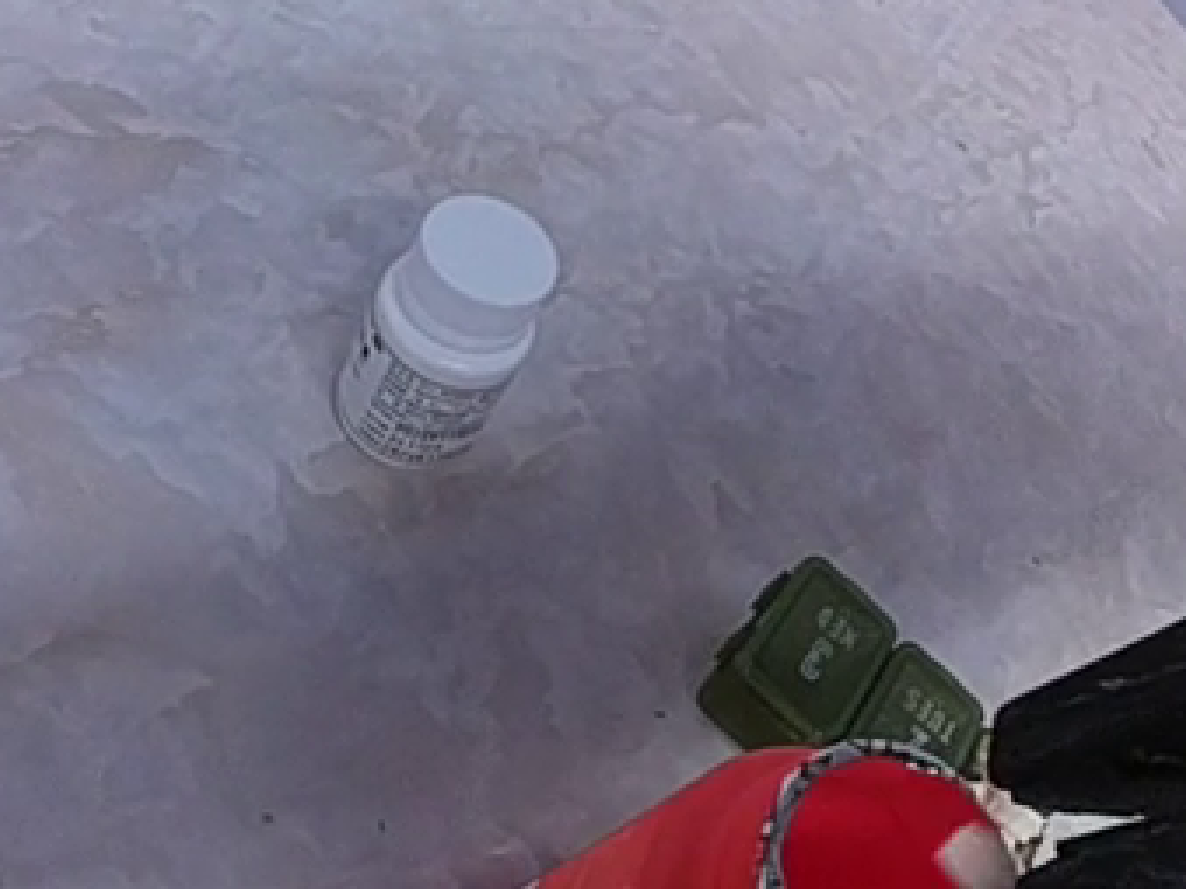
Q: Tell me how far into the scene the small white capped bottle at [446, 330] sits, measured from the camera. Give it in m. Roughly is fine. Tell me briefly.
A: Roughly 0.24 metres from the viewpoint.
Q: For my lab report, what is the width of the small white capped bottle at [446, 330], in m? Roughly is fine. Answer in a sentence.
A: I'd say 0.03 metres.
